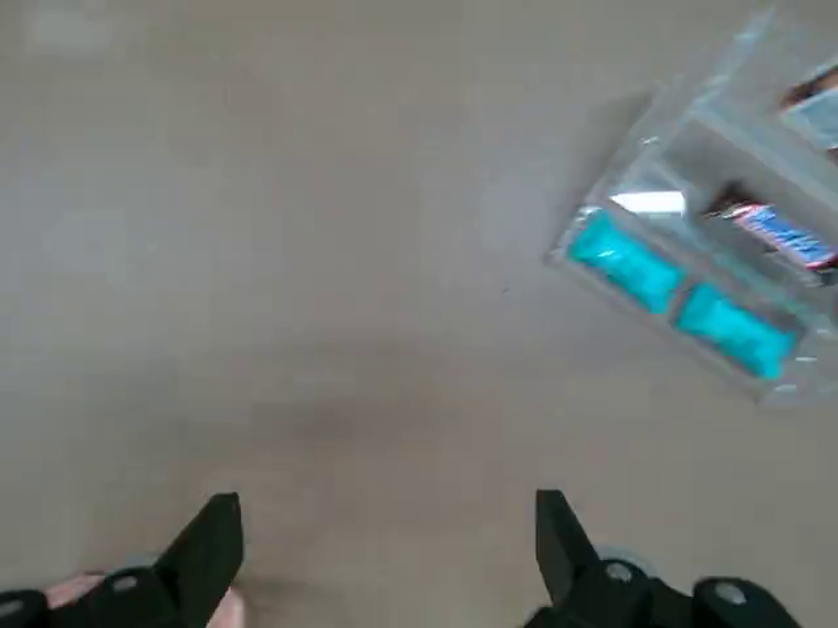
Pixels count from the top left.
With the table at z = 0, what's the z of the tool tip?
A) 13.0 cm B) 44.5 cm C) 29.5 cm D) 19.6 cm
B
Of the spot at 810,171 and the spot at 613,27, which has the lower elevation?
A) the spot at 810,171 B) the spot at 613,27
B
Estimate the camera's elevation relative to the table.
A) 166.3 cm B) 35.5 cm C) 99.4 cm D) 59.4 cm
D
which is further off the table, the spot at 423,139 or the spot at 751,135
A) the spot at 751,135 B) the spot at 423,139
A
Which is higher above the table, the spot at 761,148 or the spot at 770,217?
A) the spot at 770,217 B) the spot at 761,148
B
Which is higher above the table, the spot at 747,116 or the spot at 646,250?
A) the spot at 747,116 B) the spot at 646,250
A
